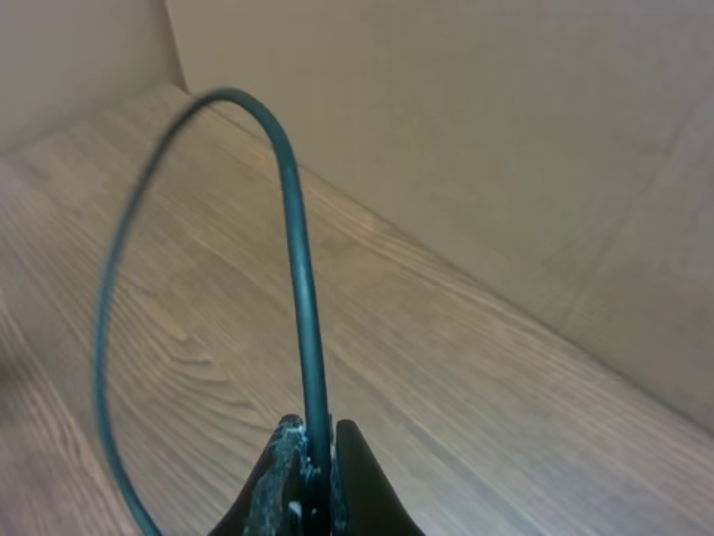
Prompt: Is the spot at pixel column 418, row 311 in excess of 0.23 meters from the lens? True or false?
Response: true

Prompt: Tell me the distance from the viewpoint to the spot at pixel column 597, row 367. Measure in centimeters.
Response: 45.5 centimeters

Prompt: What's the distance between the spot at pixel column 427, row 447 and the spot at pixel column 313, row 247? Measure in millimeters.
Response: 253 millimeters

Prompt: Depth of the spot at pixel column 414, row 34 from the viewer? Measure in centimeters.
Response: 40.3 centimeters

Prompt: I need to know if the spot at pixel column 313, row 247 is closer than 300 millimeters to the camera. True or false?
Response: false

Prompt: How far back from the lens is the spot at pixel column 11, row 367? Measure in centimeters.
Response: 44.9 centimeters

